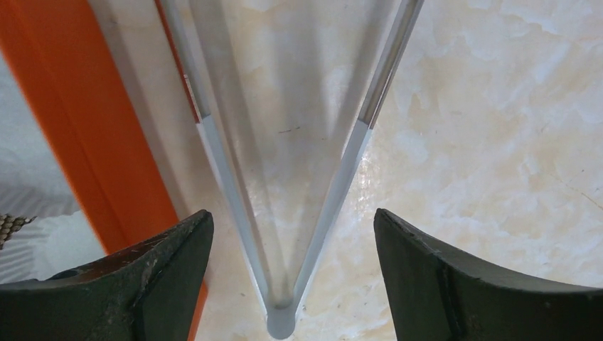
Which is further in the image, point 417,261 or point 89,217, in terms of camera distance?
point 89,217

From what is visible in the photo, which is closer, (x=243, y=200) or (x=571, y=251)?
(x=243, y=200)

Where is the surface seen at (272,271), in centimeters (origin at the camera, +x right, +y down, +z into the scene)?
(-2.0, 6.6, 20.6)

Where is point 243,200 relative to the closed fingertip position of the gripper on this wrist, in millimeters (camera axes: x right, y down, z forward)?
(-31, -3, 37)

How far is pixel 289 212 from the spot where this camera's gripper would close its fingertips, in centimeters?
4.3

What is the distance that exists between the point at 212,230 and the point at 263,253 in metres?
0.06

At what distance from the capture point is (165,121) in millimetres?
166

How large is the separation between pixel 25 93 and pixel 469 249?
251 millimetres

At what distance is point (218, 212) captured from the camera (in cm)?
18.7

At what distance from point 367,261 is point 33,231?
20.5 centimetres

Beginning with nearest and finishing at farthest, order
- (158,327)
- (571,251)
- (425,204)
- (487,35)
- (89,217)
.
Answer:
(158,327) < (89,217) < (487,35) < (425,204) < (571,251)

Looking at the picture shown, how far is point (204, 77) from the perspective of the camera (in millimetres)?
159

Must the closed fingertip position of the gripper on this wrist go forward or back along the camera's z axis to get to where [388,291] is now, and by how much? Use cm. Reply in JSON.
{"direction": "back", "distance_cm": 2.3}

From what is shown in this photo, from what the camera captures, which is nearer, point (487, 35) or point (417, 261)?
point (417, 261)

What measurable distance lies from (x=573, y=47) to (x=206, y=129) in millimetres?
209

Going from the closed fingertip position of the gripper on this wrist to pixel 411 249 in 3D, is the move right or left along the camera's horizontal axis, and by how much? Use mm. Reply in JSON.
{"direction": "right", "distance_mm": 40}

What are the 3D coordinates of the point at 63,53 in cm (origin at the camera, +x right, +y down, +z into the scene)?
(-9.2, -4.6, 11.7)

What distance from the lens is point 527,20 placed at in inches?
6.39

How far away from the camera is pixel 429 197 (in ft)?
0.64

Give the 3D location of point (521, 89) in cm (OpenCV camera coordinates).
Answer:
(12.7, -4.8, 17.5)

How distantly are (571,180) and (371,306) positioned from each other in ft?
0.52

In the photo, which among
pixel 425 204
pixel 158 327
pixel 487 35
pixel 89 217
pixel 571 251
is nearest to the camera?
pixel 158 327

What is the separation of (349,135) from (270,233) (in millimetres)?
79

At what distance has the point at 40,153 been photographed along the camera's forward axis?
0.17 meters

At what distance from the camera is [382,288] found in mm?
219

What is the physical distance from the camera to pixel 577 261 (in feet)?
0.74

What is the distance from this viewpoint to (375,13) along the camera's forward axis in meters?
0.15
